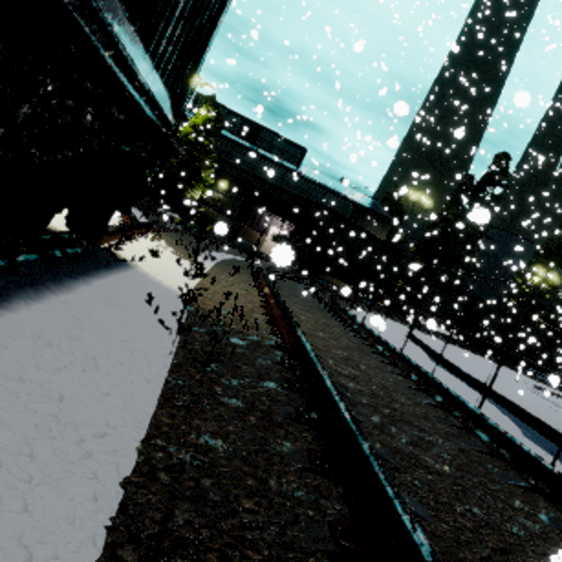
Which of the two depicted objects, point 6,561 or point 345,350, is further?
point 345,350

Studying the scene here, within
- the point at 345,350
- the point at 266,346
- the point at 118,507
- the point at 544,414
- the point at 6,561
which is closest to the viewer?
the point at 6,561

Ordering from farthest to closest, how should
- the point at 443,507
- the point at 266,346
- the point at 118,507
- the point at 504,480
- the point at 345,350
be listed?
the point at 345,350
the point at 266,346
the point at 504,480
the point at 443,507
the point at 118,507

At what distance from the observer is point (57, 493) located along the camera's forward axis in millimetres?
1801

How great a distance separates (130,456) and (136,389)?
784mm

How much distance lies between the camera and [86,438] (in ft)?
7.33

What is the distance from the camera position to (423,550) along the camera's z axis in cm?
177

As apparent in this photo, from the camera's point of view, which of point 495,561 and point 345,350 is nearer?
point 495,561

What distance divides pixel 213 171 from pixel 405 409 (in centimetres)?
4466

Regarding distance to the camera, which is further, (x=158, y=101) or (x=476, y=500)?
(x=158, y=101)

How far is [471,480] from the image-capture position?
12.8ft

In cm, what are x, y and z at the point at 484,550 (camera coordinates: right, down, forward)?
(98, 130, 268)

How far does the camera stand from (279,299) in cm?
851

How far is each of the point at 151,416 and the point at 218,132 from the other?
165 feet

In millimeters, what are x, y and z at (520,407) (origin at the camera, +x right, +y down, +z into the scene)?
(5280, 2793, 12234)

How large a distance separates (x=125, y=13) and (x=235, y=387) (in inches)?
88.1

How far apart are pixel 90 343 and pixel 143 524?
61.6 inches

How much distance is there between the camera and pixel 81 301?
12.9 ft

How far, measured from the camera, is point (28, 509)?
166cm

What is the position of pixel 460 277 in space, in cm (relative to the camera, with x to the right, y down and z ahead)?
(1896, -27, 5971)

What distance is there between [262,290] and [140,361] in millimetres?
7121

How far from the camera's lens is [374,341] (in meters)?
10.4

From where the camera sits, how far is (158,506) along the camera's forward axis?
1.99 metres
